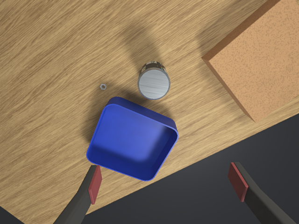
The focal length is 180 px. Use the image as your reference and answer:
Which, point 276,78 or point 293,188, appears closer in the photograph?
point 276,78

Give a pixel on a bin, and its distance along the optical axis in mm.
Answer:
(132, 139), 573 mm

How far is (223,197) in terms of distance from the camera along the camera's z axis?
1.727 metres

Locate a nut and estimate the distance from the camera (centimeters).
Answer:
[103, 84], 49.5 centimeters

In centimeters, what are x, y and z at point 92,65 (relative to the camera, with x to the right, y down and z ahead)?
(-15.7, -12.6, 48.3)

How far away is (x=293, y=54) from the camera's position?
1.329 ft

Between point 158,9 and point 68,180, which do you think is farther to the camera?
point 68,180

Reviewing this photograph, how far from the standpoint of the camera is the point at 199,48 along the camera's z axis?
46.4 centimetres

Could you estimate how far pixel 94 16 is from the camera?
1.429ft

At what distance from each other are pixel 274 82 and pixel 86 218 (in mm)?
2101

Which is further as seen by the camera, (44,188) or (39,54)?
(44,188)

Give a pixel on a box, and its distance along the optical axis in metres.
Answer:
(260, 59), 0.410 metres

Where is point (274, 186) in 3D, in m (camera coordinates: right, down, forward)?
(1.185, 0.704, 1.668)

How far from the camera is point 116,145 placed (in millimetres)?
582

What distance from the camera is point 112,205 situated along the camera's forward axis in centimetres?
177.9

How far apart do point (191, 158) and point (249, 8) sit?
0.456m

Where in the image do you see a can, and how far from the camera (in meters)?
(153, 81), 0.388 meters

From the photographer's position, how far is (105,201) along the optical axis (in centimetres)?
69.0

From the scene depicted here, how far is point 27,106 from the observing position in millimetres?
532

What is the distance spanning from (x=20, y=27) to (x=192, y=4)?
0.432m

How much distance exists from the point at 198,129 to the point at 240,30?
29.4cm
